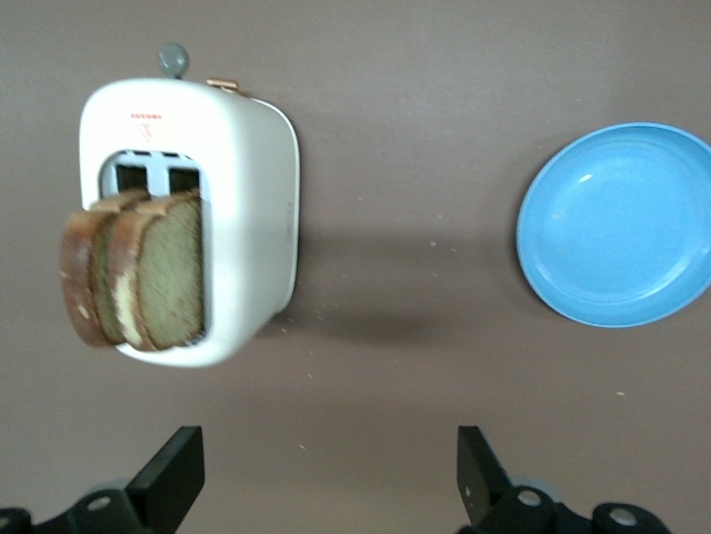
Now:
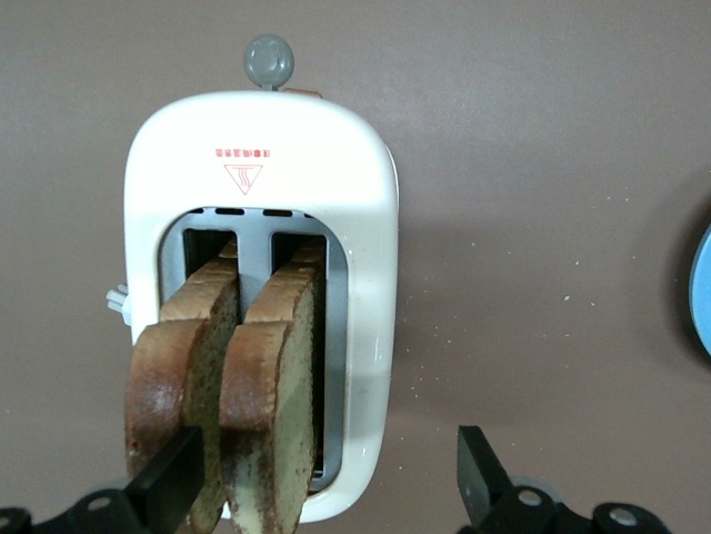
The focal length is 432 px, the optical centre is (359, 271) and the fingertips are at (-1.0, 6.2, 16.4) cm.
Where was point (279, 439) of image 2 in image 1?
[146, 277]
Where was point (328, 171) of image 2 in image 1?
[196, 128]
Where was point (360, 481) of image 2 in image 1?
[229, 336]
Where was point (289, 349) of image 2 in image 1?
[160, 230]
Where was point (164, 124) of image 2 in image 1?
[102, 97]
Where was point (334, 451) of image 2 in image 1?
[210, 313]
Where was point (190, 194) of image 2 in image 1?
[117, 141]
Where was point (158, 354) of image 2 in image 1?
[80, 223]
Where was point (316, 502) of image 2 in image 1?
[198, 350]
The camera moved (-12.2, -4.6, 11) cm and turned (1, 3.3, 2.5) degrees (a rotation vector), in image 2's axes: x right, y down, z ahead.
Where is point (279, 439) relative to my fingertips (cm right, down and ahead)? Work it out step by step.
Match in image 1: (146, 277)
Lens distortion: small
Without the rotation = (146, 277) rotated by (-1, -3.3, -2.5) degrees = (115, 295)
Shift in x = 115 - 279 = -164 px
Pixels from centre = 115 - 359 = -244 px
Depth = (focal length * move right - pixels from centre * move ahead) / shift = (432 * (-12.2) - (-244) * 11) / (-164) = (-5270.4 - (-2684)) / (-164) = -2586.4 / (-164) = 15.8 cm
Right of the camera = (x - centre x) * depth / focal length = (279 - 359) * 15.8 / 432 = -2.9 cm
Down from the camera = (y - centre y) * depth / focal length = (439 - 271) * 15.8 / 432 = 6.1 cm
From the fingertips = (right, down, depth) - fingertips = (-2.9, 6.1, 15.8) - (-1.0, 6.2, 16.4) = (-1.9, -0.1, -0.6) cm
Between the fingers? yes
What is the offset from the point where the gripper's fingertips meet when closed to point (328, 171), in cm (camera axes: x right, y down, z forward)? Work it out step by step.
Match in image 1: (196, 128)
Lens distortion: small
Without the rotation = (196, 128) rotated by (-1, -3.3, -2.5) degrees = (162, 141)
Shift in x = 162 - 328 = -166 px
Pixels from centre = 162 - 359 = -197 px
Depth = (focal length * move right - pixels from centre * move ahead) / shift = (432 * (-12.2) - (-197) * 11) / (-166) = (-5270.4 - (-2167)) / (-166) = -3103.4 / (-166) = 18.7 cm
Right of the camera = (x - centre x) * depth / focal length = (328 - 359) * 18.7 / 432 = -1.3 cm
Down from the camera = (y - centre y) * depth / focal length = (171 - 271) * 18.7 / 432 = -4.3 cm
From the fingertips = (right, down, depth) - fingertips = (-1.3, -4.3, 18.7) - (-1.0, 6.2, 16.4) = (-0.3, -10.5, 2.3) cm
Between the fingers? no
